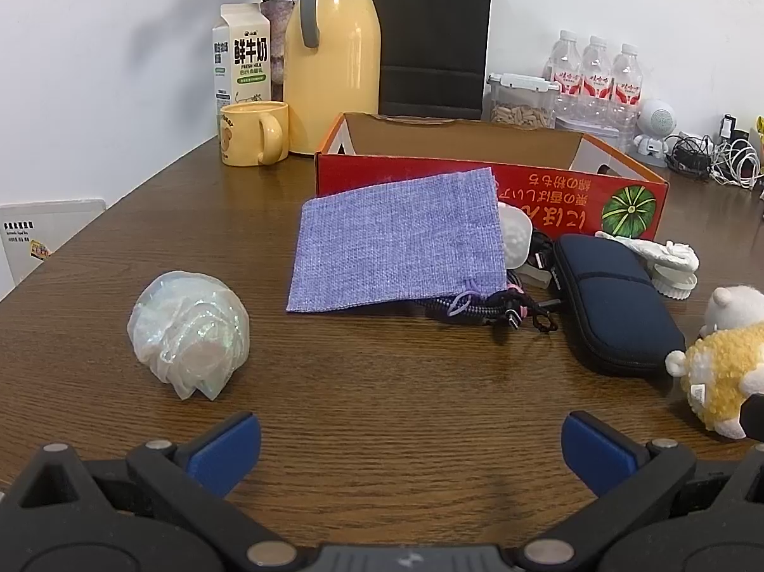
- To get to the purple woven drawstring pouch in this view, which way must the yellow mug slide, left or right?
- Right
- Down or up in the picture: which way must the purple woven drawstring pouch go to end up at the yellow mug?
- Up
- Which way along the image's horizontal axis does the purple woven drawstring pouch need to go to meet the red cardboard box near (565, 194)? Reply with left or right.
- Right
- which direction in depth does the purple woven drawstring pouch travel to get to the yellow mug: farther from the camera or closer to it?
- Farther
